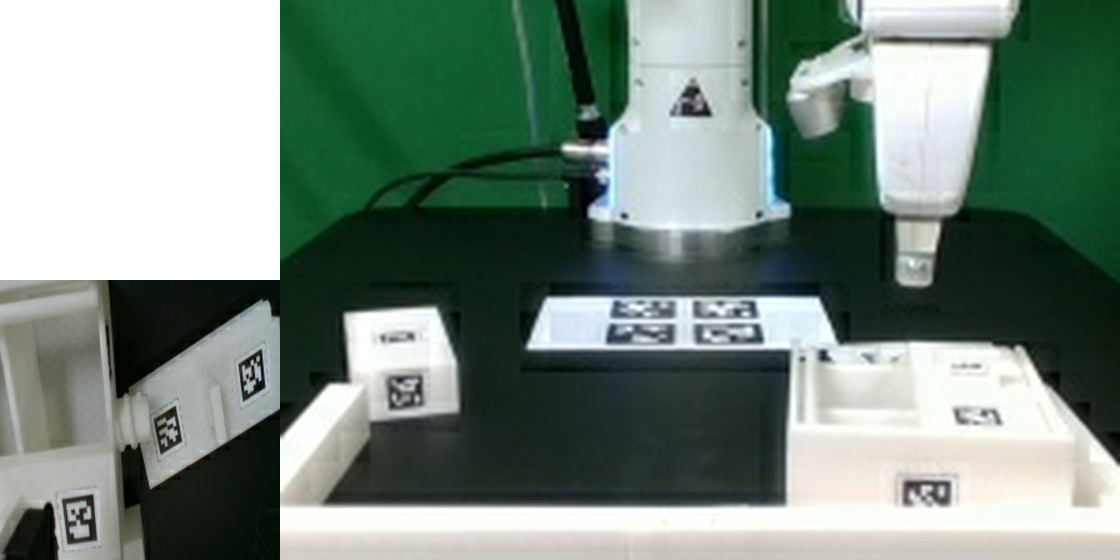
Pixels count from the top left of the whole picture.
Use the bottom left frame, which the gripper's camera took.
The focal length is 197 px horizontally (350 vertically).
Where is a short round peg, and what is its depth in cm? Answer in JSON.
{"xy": [131, 420], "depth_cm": 13.8}
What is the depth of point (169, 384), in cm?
16.5
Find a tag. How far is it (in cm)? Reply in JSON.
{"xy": [79, 518], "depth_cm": 13.0}
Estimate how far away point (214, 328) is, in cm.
16.9
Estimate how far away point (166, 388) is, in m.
0.165
